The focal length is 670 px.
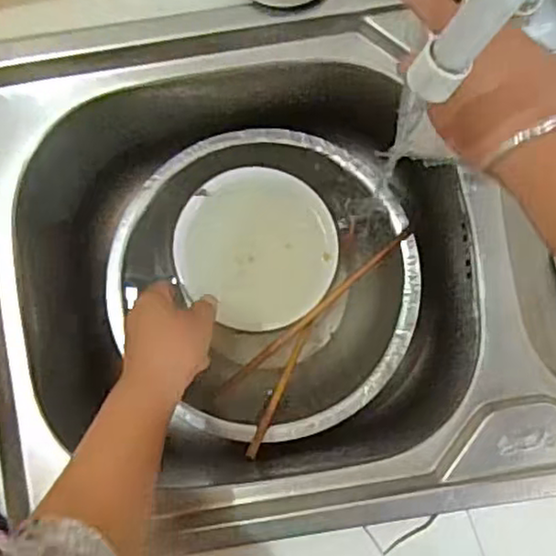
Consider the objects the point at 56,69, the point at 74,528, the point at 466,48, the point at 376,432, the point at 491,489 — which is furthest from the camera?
the point at 376,432

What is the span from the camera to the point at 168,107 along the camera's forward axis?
0.59 metres

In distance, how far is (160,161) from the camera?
2.040 feet

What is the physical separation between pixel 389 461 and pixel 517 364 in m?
0.12

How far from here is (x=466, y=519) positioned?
1.589ft

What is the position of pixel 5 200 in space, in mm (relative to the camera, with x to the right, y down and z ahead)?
(-212, -60, 534)

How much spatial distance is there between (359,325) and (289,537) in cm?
22.5

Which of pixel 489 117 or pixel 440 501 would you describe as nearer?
pixel 489 117

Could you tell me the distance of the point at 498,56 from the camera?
375mm

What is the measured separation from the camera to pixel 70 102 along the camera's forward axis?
541 mm

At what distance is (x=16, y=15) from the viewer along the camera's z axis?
0.54 m

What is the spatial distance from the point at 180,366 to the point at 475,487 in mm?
235

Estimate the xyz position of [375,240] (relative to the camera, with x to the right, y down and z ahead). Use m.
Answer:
(0.091, -0.035, 0.623)

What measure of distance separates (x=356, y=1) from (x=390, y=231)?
0.654 ft

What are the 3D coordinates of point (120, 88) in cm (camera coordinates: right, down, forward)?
(-12.5, -15.1, 54.6)

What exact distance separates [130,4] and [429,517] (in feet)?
1.50

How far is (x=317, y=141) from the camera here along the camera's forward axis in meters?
0.62

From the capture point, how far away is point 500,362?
0.51 m

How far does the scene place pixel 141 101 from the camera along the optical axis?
1.893 feet

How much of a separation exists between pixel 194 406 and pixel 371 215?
0.24 m

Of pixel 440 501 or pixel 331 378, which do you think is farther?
pixel 331 378

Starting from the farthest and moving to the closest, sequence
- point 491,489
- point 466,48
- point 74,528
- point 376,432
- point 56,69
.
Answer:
point 376,432 → point 56,69 → point 491,489 → point 74,528 → point 466,48
